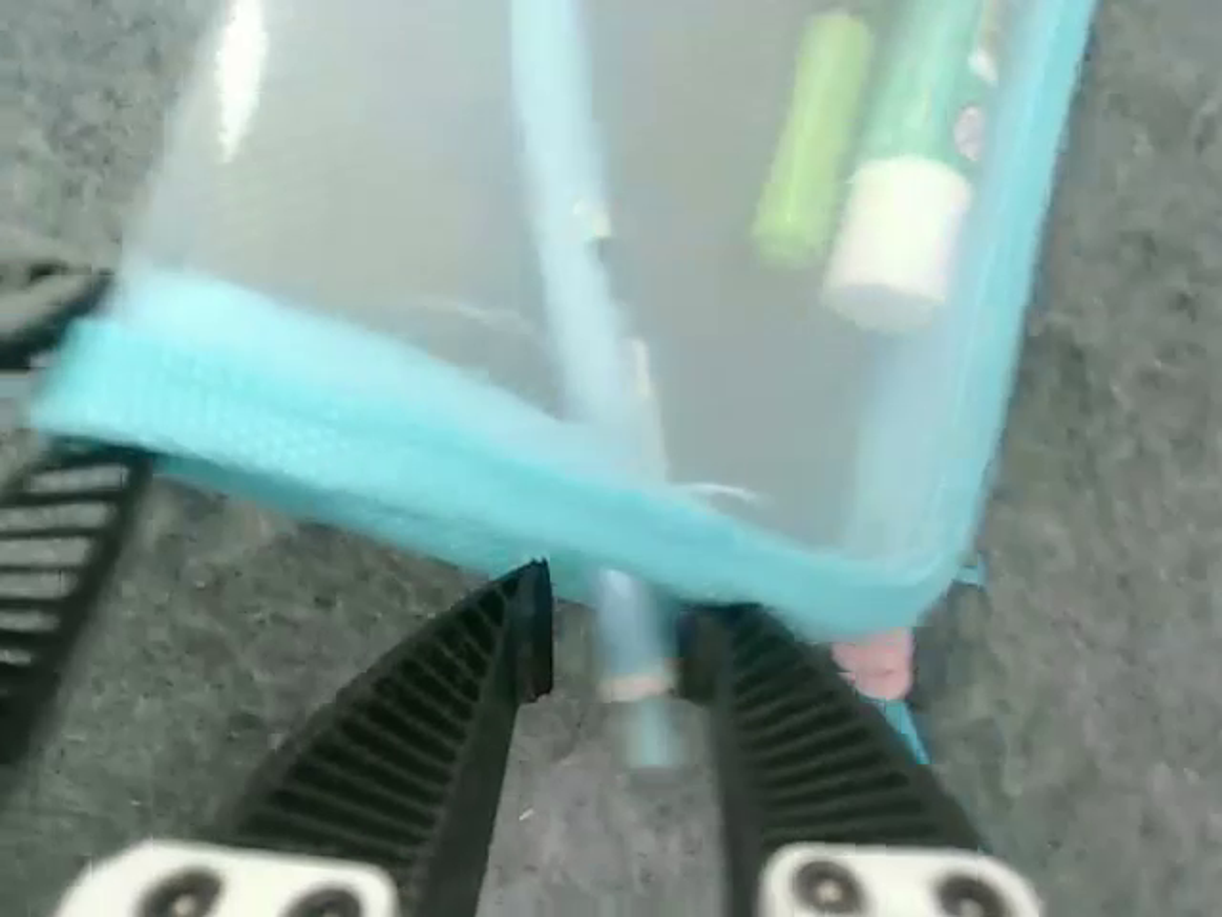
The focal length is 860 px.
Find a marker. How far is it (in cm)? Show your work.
Pixel: (812, 134)
Edges: (783, 131), (849, 148)
Span in pixels = sqrt((849 - 783)^2 + (148 - 131)^2) = 68 px
Physical span ≈ 1.4 cm
Distance from the camera = focal length * physical span / span in pixels = 860 * 1.4 / 68 = 17.7 cm
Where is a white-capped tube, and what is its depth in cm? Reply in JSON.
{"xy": [907, 191], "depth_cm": 17.6}
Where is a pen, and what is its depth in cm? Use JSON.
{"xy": [575, 344], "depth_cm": 16.5}
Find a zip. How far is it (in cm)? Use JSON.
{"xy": [442, 461], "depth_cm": 11.8}
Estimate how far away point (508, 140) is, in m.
0.172
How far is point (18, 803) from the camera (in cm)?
17.3
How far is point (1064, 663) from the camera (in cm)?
19.0
